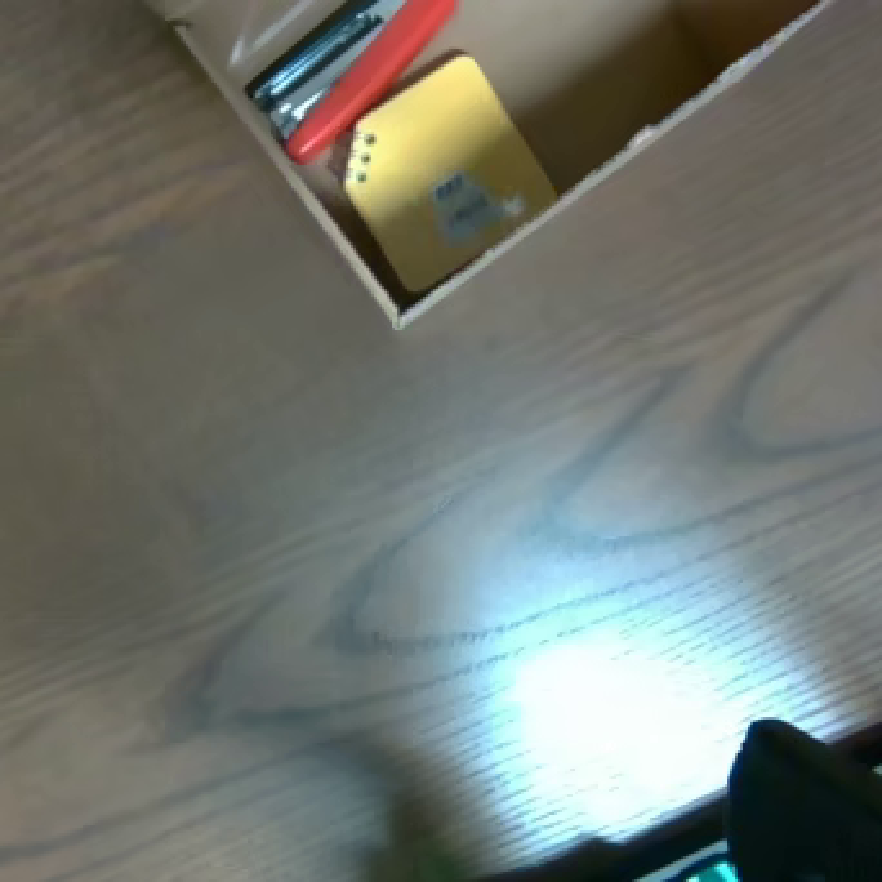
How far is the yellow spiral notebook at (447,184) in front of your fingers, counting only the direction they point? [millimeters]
330 mm
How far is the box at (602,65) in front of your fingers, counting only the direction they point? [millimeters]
351 mm
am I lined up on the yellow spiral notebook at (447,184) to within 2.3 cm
no
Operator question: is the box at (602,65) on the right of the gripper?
yes
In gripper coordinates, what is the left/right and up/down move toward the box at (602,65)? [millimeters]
121 mm to the right, 69 mm up
